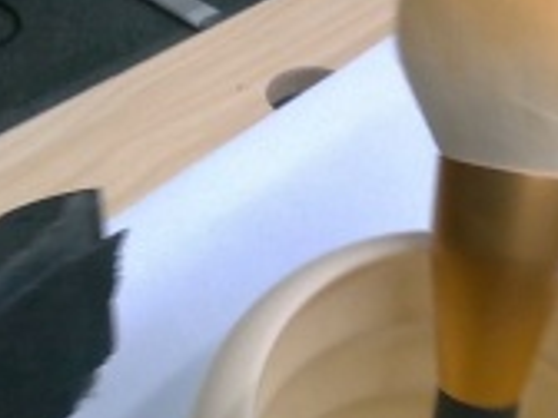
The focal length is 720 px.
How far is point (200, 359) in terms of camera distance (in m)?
0.249

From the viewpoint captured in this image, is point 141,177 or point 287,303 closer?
point 287,303

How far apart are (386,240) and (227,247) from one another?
0.444 ft

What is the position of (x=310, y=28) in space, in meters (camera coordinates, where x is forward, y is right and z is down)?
(0.436, 0.020, -0.110)

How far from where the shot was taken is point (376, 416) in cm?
18.9

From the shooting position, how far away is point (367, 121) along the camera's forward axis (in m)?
0.338

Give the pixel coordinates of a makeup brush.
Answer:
[499,260]

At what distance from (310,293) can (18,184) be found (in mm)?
232

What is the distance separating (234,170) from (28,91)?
1291 millimetres

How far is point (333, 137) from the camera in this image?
0.330 meters

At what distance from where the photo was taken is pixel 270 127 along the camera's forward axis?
1.101 ft

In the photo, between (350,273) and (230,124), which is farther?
(230,124)

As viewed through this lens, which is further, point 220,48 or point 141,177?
point 220,48

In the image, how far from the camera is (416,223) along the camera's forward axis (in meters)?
0.293

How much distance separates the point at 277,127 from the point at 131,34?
1392mm

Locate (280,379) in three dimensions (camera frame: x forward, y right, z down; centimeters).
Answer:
(15.7, 0.1, 3.6)

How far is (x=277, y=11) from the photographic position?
45.2 centimetres

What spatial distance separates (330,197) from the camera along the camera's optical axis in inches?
11.90
